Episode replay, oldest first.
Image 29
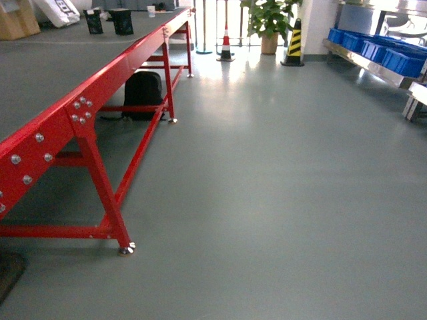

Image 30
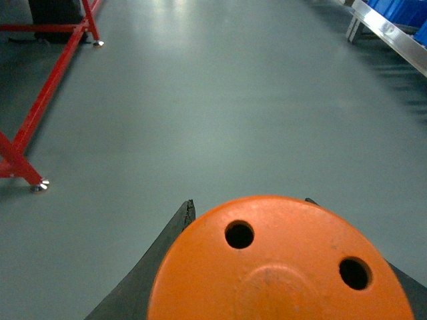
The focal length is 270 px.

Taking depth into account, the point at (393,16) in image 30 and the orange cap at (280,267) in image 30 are 2.251 m apart.
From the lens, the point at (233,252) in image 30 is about 0.072 m away.
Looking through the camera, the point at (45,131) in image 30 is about 1.460 m away.
